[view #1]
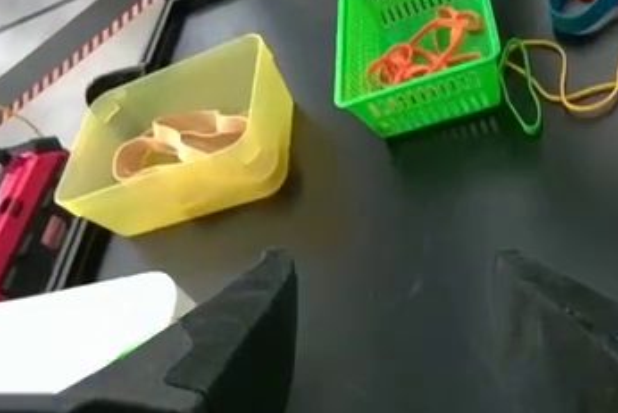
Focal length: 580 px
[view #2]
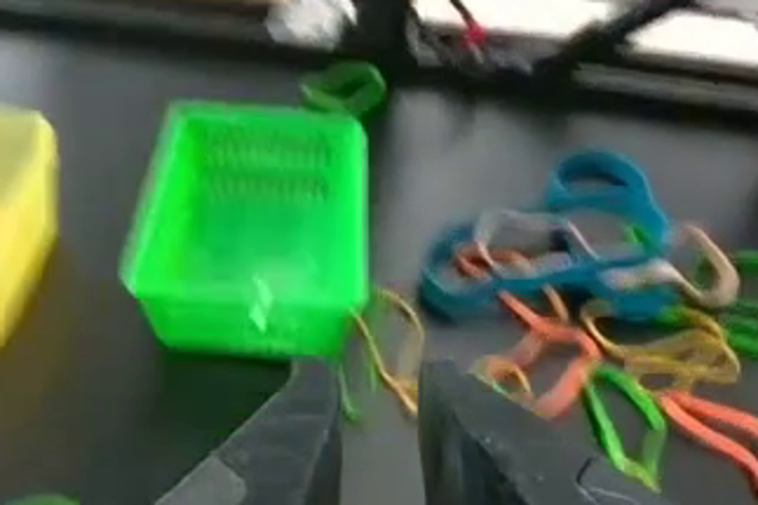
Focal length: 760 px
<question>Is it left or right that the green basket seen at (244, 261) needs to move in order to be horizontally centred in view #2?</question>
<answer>Right.</answer>
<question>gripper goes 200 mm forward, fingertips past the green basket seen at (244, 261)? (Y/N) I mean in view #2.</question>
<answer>N.</answer>
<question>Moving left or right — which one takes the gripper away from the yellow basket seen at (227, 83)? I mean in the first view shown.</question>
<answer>Right.</answer>
